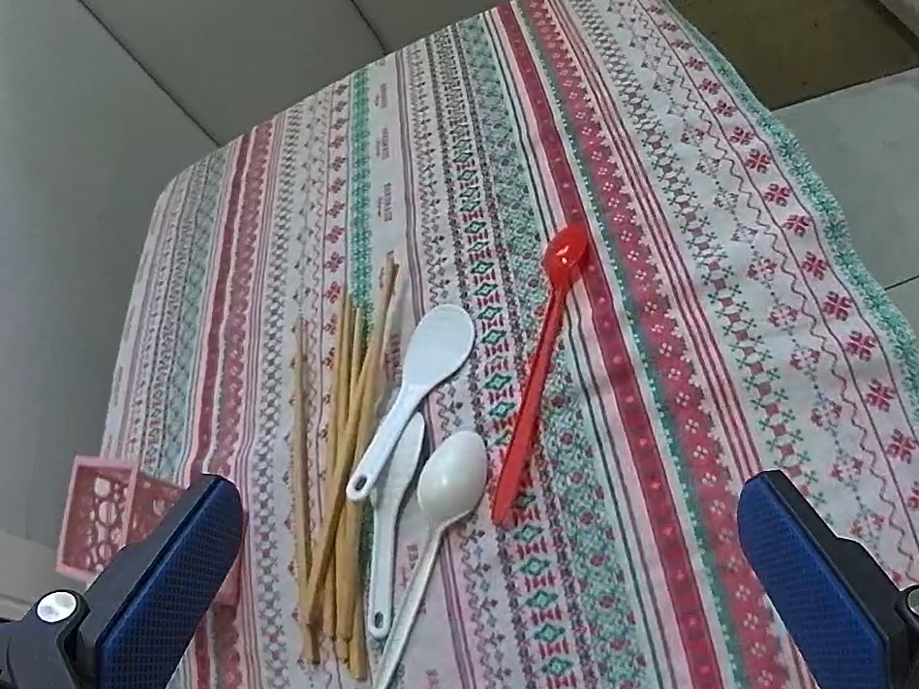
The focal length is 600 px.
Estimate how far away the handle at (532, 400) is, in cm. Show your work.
Actual size ≈ 14.9 cm
Edge pixels: (497, 525), (565, 288)
Size in the image = √((565 − 497)² + (525 − 288)²) = 247 px
Distance from the camera = focal length × actual size / size in the image = 600 × 14.9 / 247 = 36.2 cm
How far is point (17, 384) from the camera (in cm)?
55.0
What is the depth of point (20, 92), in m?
0.62
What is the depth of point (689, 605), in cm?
25.8
